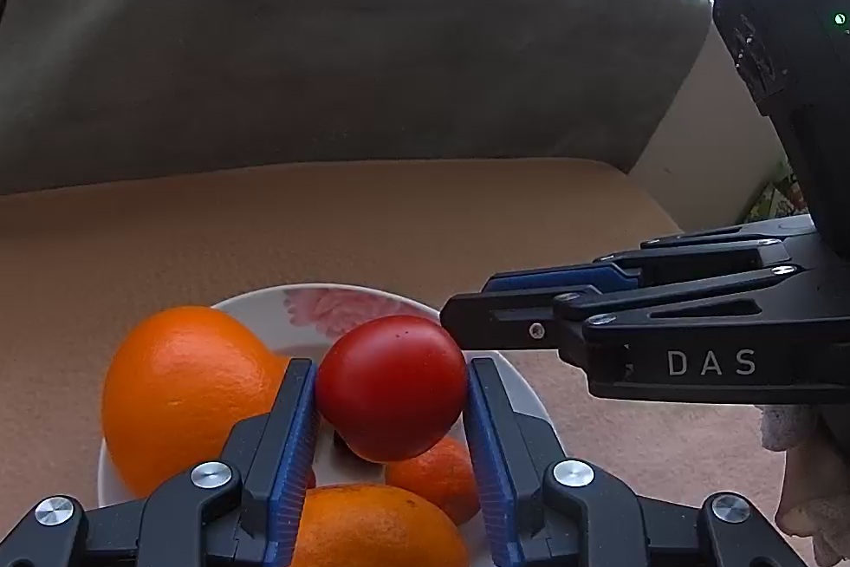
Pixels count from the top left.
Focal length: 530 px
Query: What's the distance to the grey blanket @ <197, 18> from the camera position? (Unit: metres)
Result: approximately 0.233 m
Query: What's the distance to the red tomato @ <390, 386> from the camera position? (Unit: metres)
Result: approximately 0.100 m
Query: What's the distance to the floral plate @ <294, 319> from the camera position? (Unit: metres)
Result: approximately 0.234 m
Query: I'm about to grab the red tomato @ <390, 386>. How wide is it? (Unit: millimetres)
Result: approximately 30 mm
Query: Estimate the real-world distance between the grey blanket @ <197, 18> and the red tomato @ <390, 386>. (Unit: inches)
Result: approximately 8.3 in
